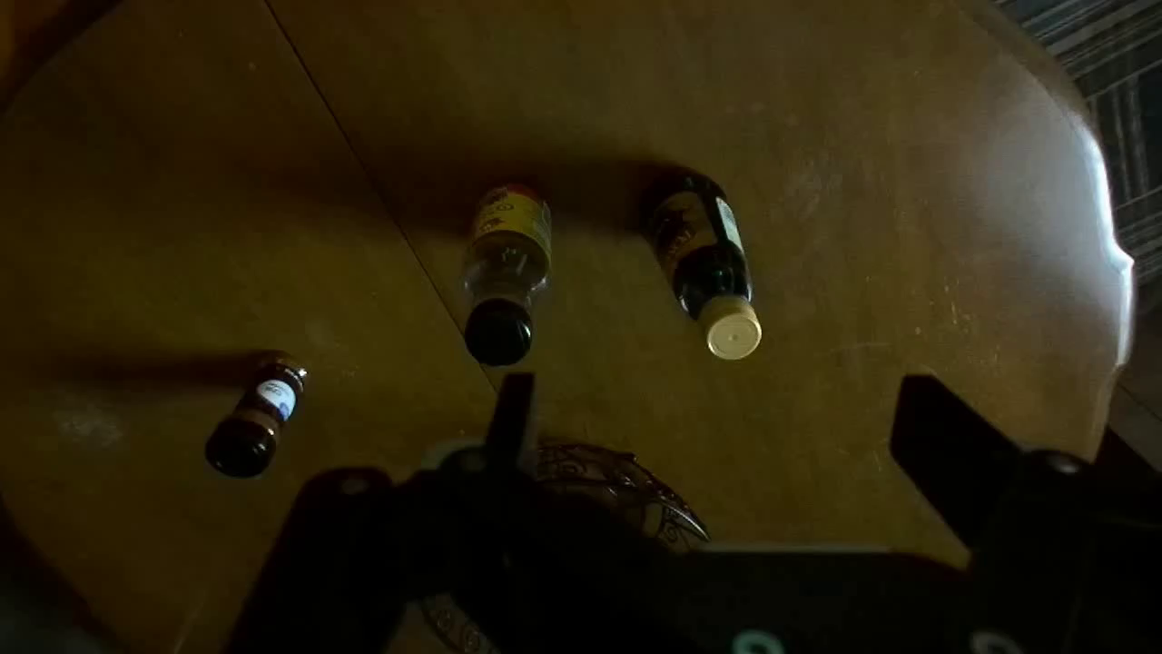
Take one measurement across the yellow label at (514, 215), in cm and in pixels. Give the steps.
Actual size ≈ 5.7 cm
Opposite edges: (479, 208), (550, 224)
Size in pixels = √((550 - 479)² + (224 - 208)²) = 73 px
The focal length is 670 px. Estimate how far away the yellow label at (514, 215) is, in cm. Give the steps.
Distance from the camera = focal length · actual size / size in pixels = 670 · 5.7 / 73 = 52.3 cm
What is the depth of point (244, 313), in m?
0.609
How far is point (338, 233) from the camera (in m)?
0.574
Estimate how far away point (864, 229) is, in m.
0.582
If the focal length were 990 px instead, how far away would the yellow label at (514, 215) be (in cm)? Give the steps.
Distance from the camera = focal length · actual size / size in pixels = 990 · 5.7 / 73 = 77.3 cm
